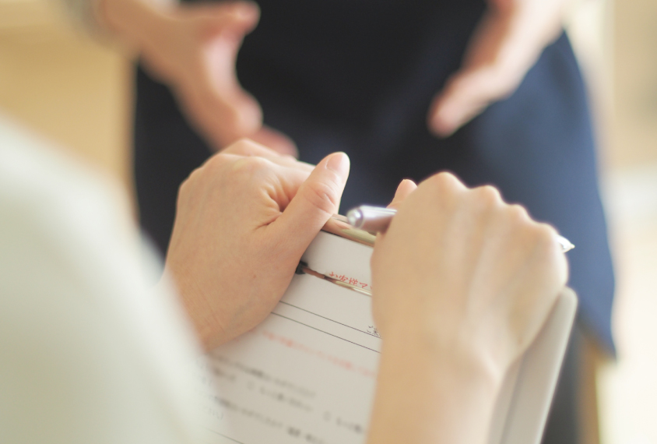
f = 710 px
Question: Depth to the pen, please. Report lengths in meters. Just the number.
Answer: 0.370

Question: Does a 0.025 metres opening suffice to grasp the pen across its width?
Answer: yes

